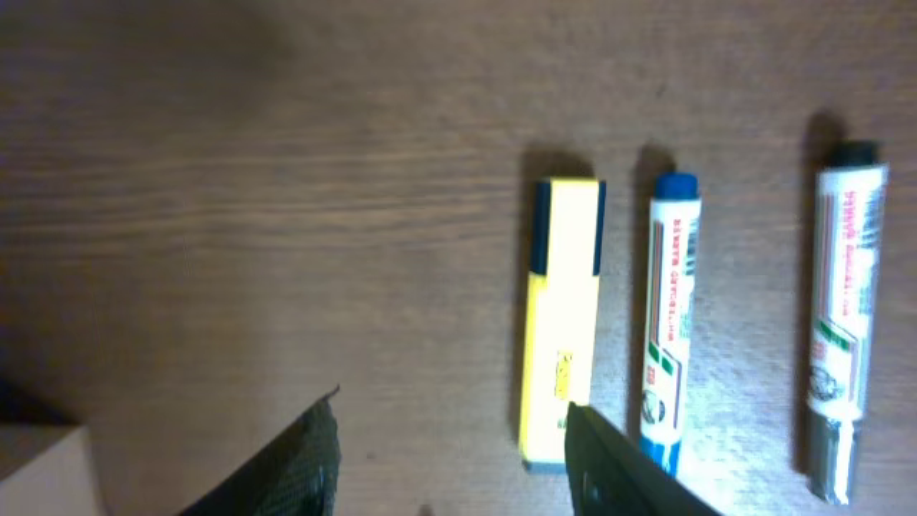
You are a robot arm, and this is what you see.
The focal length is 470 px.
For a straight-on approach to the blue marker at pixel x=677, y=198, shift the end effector 7.5 centimeters right and 2.4 centimeters up.
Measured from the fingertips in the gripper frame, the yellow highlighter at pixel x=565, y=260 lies 3.8 centimeters right, 0.3 centimeters up and 7.5 centimeters forward.
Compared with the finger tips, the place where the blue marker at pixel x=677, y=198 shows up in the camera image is higher.
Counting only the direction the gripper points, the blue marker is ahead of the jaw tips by 7.9 centimeters.
